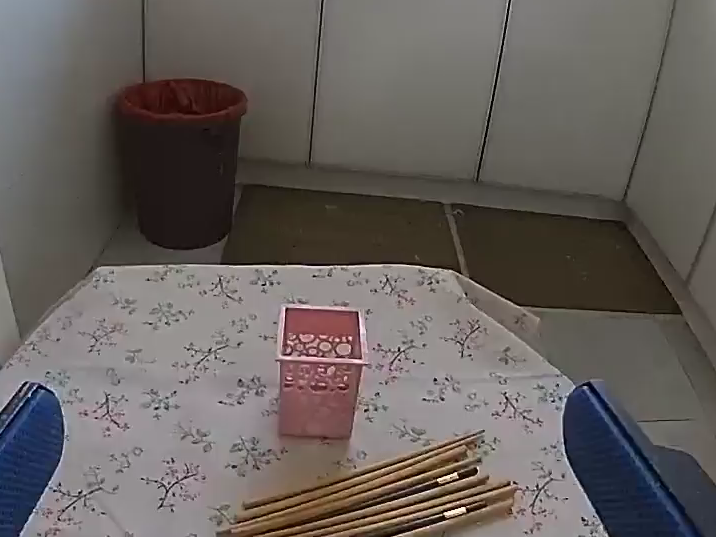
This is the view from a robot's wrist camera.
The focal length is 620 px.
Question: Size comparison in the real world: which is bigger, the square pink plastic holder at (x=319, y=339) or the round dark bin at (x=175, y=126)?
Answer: round dark bin

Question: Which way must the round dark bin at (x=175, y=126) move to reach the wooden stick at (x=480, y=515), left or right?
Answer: right

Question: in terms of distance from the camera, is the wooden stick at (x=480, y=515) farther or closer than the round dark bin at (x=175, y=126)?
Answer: closer

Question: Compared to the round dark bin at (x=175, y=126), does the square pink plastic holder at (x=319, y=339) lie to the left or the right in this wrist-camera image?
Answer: right

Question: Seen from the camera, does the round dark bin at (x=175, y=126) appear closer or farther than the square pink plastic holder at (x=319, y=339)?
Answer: farther

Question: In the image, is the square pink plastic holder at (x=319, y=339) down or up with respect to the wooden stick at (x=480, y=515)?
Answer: up

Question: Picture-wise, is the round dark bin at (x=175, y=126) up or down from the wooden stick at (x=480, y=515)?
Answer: up

